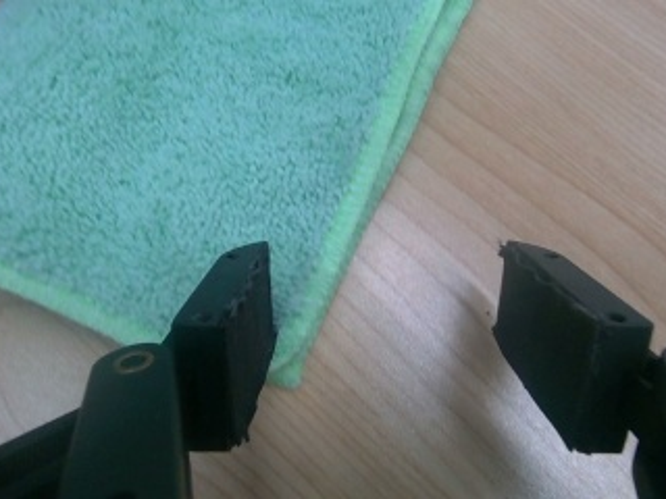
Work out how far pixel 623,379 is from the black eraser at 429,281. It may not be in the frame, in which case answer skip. skip
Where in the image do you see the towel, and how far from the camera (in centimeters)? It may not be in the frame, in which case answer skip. 146,134, 11.9 cm
